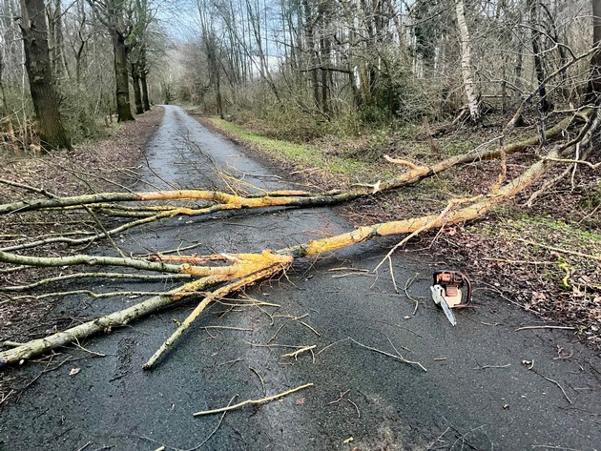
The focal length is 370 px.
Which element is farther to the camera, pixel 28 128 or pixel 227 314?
pixel 28 128

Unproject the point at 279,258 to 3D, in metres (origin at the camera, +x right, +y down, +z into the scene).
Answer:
(-0.22, 0.36, 3.96)

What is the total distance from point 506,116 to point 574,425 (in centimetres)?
1039

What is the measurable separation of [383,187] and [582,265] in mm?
3277

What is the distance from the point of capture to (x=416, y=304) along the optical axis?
11.3 ft

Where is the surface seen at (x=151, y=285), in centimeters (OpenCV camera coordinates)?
(-154, 62, 379)

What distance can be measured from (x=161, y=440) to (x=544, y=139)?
7479 mm

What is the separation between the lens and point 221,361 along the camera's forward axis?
2.77 meters

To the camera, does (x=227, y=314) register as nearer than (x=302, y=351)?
No

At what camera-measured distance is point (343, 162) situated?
31.7 ft

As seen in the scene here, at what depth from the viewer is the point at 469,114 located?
10.7 metres

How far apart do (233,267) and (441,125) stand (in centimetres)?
1000

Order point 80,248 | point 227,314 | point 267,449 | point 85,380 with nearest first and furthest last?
point 267,449 < point 85,380 < point 227,314 < point 80,248

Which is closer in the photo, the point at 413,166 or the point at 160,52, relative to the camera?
the point at 413,166

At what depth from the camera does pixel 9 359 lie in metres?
2.65

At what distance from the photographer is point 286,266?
158 inches

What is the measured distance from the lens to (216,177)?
8172 mm

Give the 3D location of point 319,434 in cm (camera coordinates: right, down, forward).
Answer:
(11, 124, 217)

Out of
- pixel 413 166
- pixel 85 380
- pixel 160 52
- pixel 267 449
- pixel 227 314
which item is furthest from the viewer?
pixel 160 52

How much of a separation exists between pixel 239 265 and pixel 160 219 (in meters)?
2.57

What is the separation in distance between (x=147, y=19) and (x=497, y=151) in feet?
83.0

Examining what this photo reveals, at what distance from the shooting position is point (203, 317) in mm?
3336

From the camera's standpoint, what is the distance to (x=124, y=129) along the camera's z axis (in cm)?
1819
